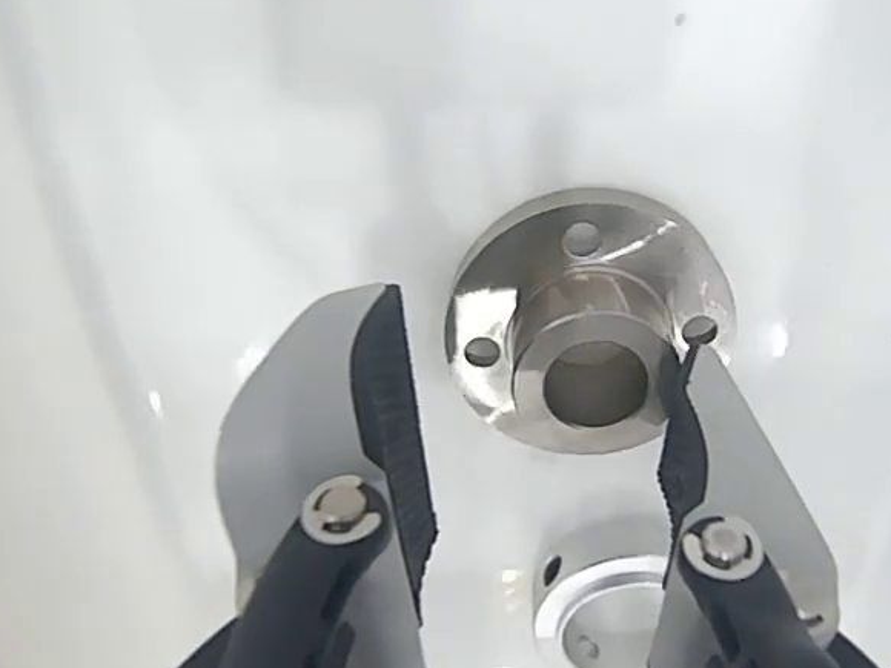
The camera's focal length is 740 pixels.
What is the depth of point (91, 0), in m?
0.118
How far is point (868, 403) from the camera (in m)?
0.161
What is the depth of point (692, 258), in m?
0.135
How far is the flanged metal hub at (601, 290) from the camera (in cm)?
14.2
